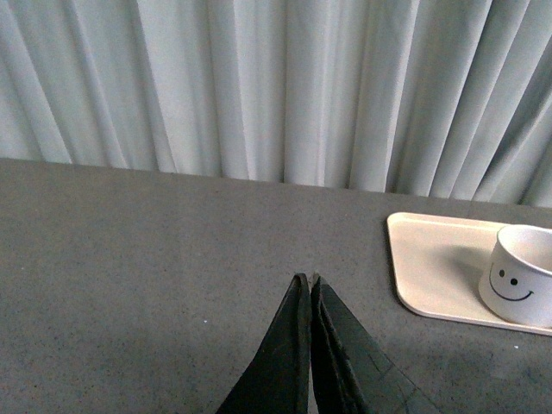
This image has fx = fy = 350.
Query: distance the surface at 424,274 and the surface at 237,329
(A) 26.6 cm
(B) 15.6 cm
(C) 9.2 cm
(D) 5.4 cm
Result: A
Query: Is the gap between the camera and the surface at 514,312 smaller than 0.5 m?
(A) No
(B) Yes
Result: B
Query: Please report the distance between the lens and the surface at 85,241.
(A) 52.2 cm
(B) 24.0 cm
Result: A
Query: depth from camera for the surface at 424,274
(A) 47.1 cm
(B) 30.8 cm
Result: A
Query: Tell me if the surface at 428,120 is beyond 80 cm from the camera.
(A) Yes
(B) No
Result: B
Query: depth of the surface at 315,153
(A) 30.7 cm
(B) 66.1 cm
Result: B
